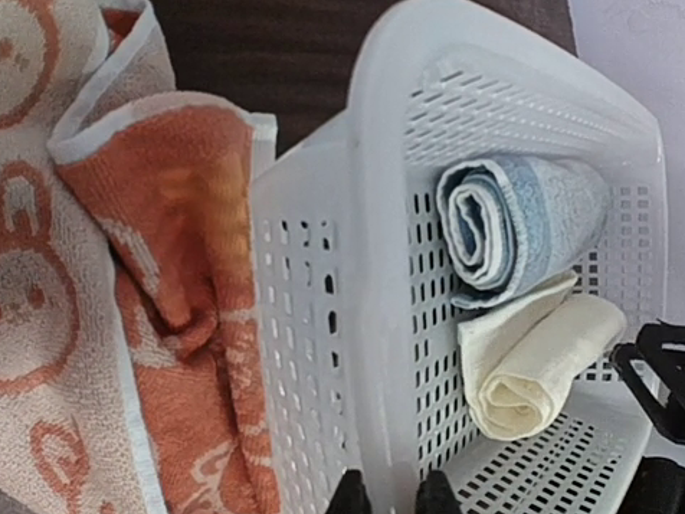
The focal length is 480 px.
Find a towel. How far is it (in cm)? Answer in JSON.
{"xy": [521, 216], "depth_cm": 24.2}
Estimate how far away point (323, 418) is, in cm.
12.8
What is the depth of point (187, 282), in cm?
15.4
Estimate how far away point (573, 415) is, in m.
0.34
